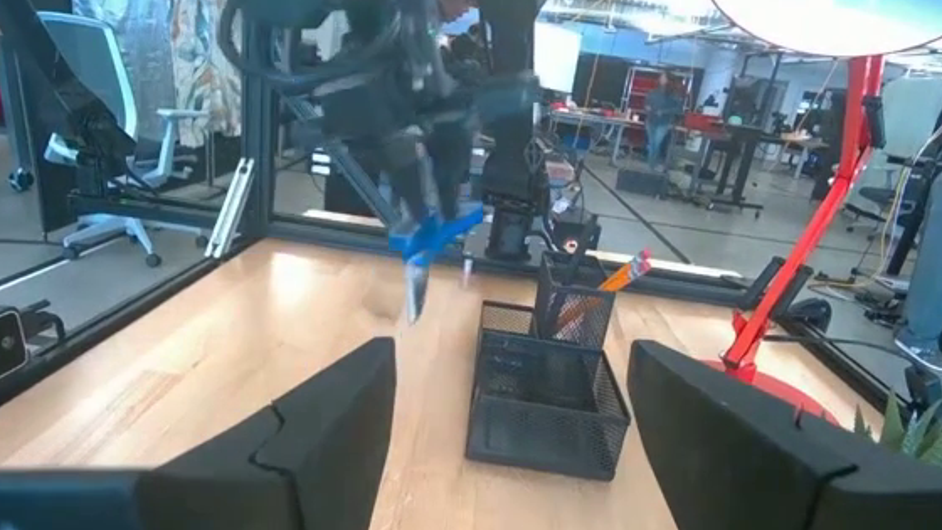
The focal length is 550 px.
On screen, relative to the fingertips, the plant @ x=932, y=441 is lower.
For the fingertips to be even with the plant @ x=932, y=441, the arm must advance 0.13m.
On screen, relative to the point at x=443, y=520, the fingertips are higher.
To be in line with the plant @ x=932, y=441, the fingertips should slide 0.23m to the right.
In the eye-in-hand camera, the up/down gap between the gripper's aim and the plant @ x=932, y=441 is 0.11m down.
